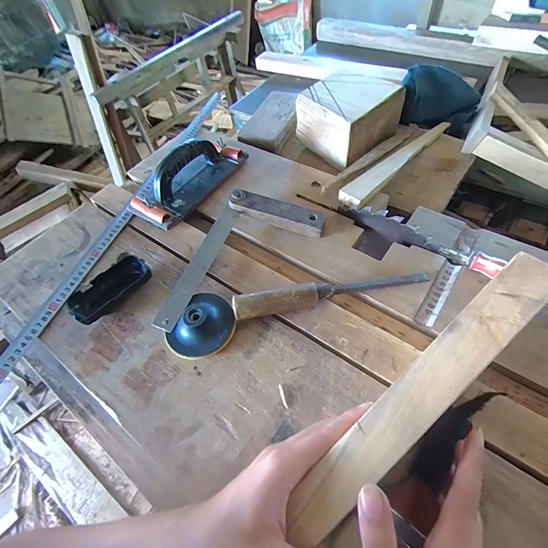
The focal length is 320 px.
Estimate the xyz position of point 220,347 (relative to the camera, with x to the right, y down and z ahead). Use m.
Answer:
(-0.065, 0.089, 0.382)

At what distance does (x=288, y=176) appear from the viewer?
561 mm

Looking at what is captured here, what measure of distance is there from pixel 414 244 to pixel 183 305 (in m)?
0.333

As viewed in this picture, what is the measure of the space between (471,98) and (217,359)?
0.717 m

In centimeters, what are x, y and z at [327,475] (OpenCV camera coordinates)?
(3.8, 14.4, 22.6)

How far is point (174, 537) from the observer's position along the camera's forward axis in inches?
8.62

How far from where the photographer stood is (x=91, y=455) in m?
1.185

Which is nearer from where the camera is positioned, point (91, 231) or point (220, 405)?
point (220, 405)

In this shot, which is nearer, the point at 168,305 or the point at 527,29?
the point at 168,305

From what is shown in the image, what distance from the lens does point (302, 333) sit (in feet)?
1.282

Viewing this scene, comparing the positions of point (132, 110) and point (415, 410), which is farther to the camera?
point (132, 110)

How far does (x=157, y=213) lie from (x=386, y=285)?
0.375 meters

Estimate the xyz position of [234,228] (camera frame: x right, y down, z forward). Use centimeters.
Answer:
(-6.1, -7.0, 48.0)

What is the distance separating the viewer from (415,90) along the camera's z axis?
2.054 feet

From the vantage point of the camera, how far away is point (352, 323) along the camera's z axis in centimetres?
39.2

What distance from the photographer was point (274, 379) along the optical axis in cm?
36.0

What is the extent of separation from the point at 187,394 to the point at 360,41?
1178 mm

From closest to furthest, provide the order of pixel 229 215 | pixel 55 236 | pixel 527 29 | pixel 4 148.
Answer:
pixel 229 215
pixel 55 236
pixel 527 29
pixel 4 148

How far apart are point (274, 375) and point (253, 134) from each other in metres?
0.498

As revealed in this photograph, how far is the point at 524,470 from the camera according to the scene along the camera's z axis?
29.1 centimetres

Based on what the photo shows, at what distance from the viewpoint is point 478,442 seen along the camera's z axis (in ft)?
0.751

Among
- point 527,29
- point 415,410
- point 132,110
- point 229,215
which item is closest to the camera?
point 415,410

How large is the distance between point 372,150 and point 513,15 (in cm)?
66.0
